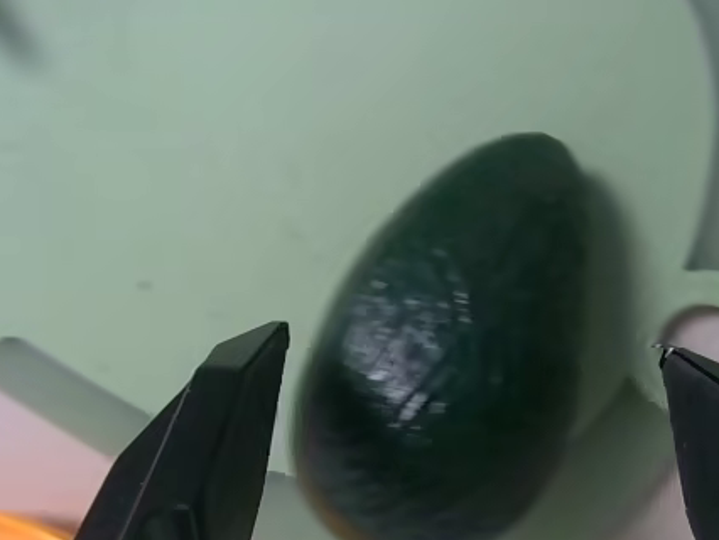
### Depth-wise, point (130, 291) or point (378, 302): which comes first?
point (378, 302)

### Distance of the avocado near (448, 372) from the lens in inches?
4.2 inches

